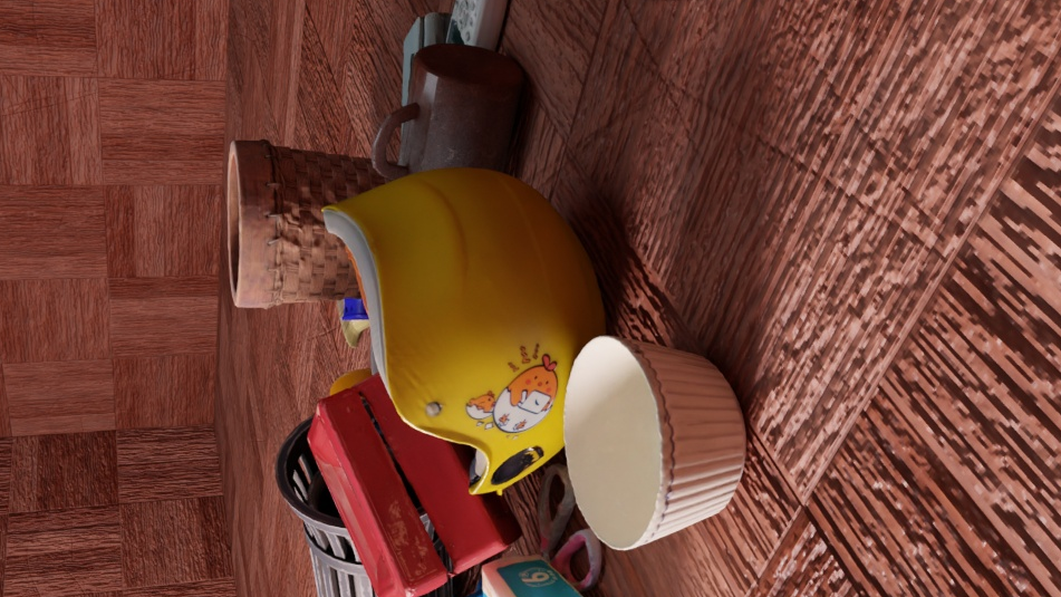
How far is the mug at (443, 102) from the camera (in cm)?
81.1
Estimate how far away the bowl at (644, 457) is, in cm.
56.1
